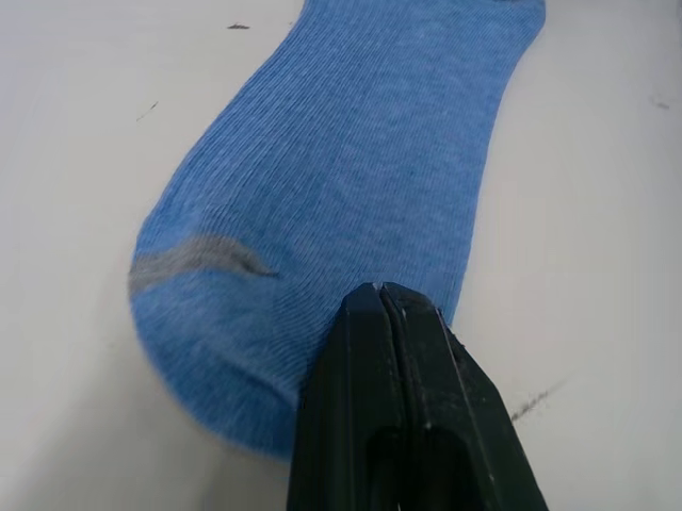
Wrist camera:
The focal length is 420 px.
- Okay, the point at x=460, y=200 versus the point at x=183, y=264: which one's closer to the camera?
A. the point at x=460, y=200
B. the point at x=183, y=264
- B
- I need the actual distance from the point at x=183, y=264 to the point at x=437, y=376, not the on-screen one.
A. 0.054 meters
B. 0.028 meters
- A
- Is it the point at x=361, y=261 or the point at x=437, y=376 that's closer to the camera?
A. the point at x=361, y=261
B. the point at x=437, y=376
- B
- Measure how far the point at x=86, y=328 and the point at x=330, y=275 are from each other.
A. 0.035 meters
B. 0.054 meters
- B
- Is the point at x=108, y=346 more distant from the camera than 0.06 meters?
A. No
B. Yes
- B
